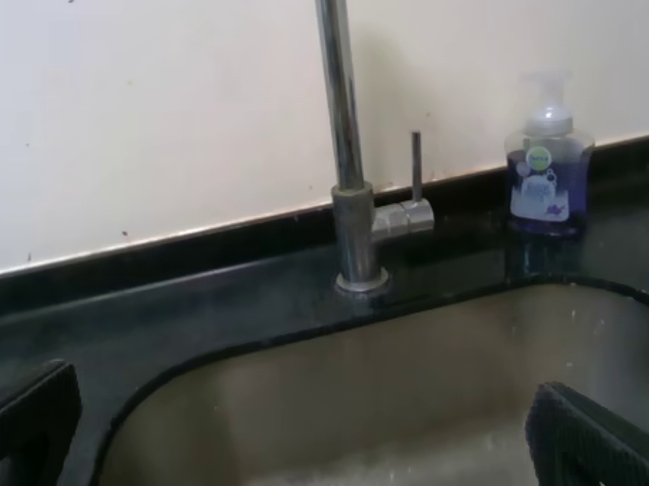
From the hand's current position, the tall faucet at x=341, y=145 is to the right.
The along-axis distance from the fingertips to the tall faucet at x=341, y=145 works out to 32.3 cm.
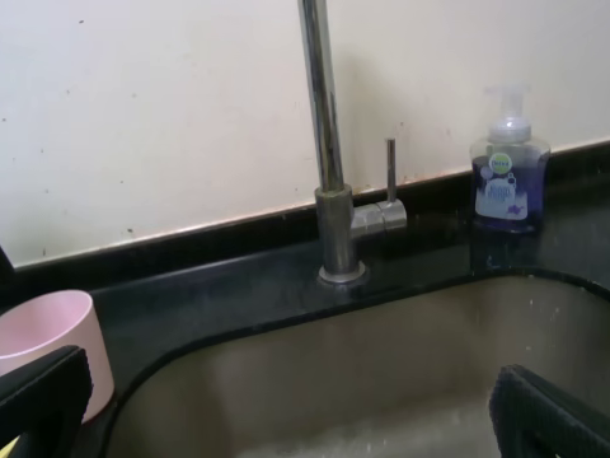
From the hand's current position, the faucet at x=323, y=152 is to the right.
The along-axis distance from the fingertips to the faucet at x=323, y=152 works out to 32.3 cm.
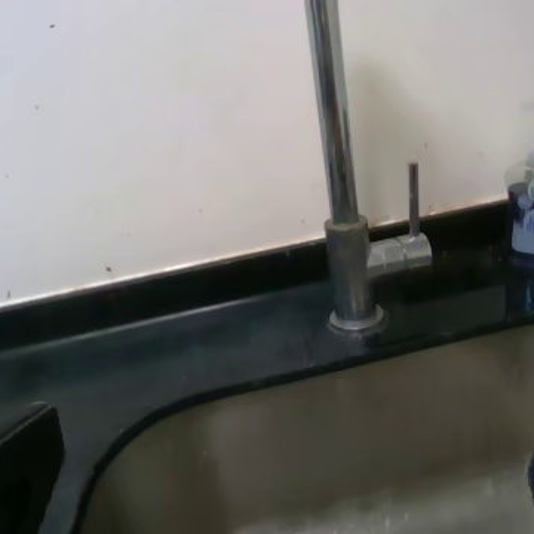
From the hand's current position, the faucet at x=335, y=178 is to the right.
The along-axis distance from the fingertips to the faucet at x=335, y=178 works out to 32.3 cm.
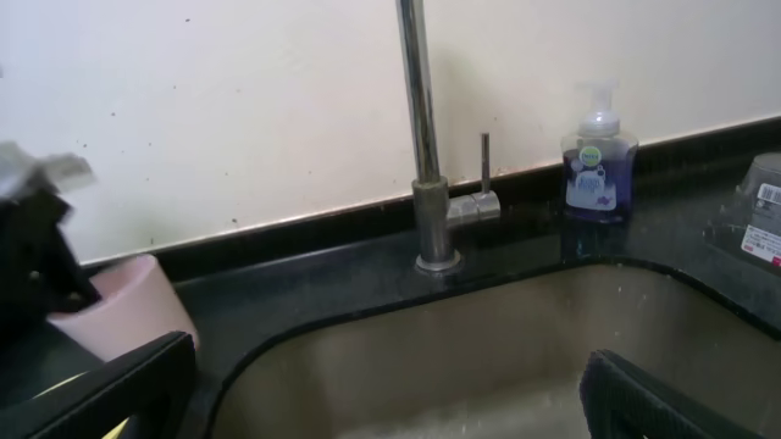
From the hand's current position, the chrome tap at x=420, y=145 is to the right.
The along-axis distance from the fingertips to the chrome tap at x=420, y=145 works out to 32.3 cm.
